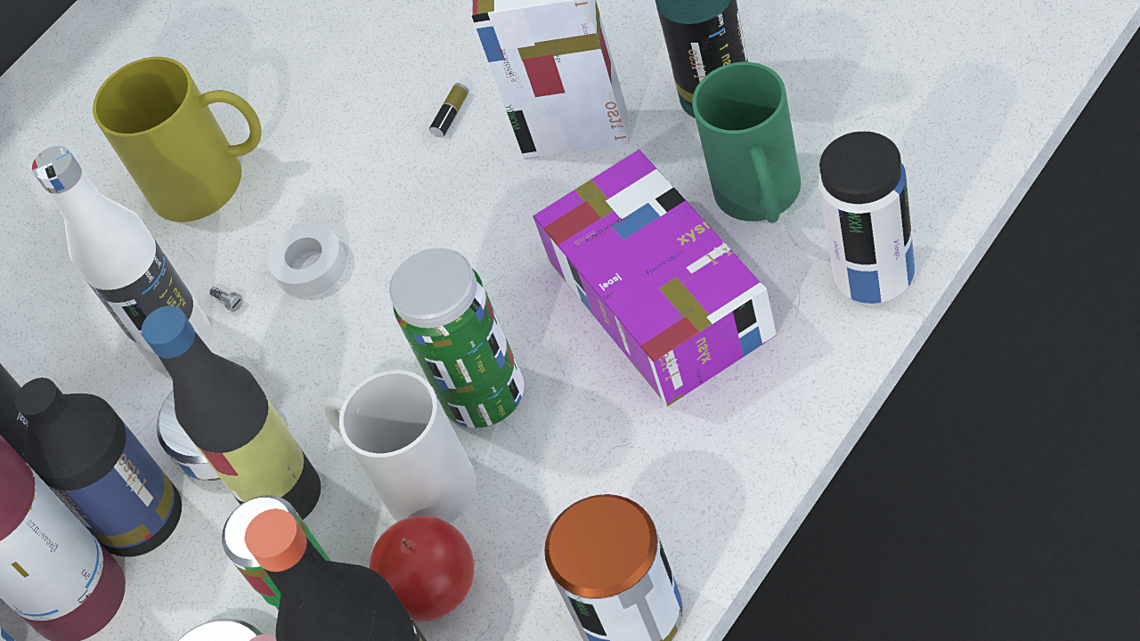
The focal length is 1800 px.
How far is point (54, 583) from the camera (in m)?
1.26
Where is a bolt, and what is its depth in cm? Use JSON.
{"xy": [228, 299], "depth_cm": 145.9}
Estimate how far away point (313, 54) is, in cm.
161.8
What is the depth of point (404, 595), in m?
1.23
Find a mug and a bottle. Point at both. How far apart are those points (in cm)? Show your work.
Mug: pixel (181, 147), depth ≈ 146.9 cm
Bottle: pixel (115, 252), depth ≈ 133.2 cm
Gap in the image plane ≈ 9.3 cm
Depth gap = 146.9 − 133.2 = 13.7 cm
Straight-line distance = √(gap in the image plane² + depth gap²) = √(9.3² + 13.7²) = 16.6 cm
